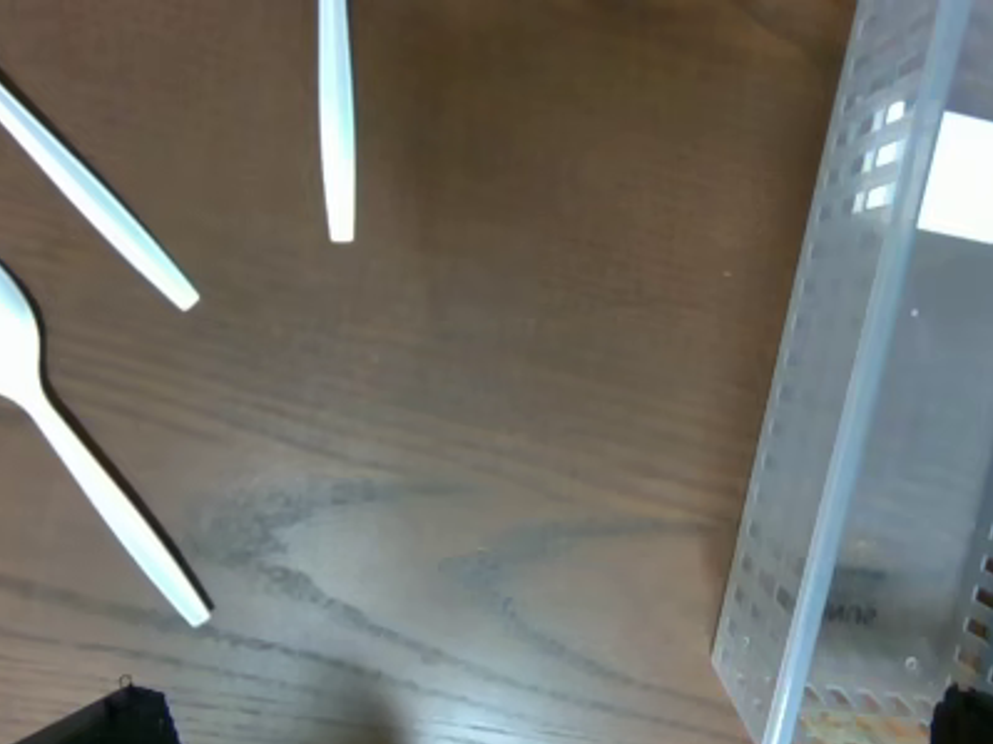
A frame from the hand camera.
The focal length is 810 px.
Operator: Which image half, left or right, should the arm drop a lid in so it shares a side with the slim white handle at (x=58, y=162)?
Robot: left
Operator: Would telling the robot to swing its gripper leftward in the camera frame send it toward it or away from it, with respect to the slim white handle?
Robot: toward it
